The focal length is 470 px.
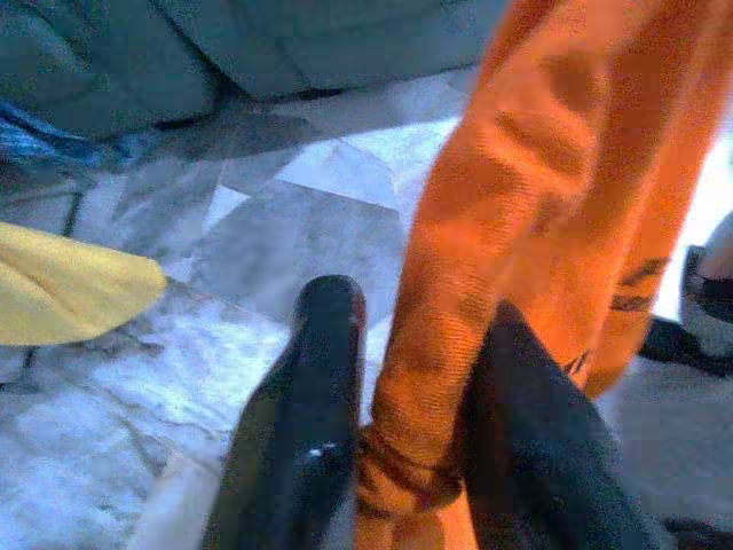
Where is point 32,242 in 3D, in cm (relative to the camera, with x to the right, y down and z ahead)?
(-43.3, -4.0, 59.0)

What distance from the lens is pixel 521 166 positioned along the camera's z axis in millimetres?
71

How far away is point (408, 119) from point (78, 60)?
65.4 centimetres

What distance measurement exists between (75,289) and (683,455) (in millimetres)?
890

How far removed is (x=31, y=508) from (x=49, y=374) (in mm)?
255

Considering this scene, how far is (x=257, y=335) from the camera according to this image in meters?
0.872

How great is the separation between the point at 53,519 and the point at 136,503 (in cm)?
17.7

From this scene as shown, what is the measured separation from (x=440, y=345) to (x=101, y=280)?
758 millimetres

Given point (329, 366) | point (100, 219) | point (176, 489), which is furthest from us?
point (100, 219)

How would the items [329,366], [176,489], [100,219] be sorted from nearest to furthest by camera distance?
[329,366]
[176,489]
[100,219]

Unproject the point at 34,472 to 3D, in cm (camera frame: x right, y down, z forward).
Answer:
(-65.0, 38.7, 89.3)

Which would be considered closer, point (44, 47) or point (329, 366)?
point (329, 366)

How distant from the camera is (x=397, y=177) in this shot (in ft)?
3.028

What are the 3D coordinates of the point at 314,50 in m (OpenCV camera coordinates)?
(-0.106, -0.425, 0.880)

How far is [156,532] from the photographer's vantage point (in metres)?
0.791

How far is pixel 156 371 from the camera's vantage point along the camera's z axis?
903mm

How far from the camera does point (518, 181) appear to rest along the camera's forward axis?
6.9 centimetres

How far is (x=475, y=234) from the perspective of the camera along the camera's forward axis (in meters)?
0.069

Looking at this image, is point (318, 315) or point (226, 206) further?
point (226, 206)

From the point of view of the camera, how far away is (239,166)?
1.043m

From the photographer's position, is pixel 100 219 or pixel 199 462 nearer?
pixel 199 462

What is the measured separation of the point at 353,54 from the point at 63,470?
38.30 inches

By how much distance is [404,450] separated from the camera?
6.9 cm
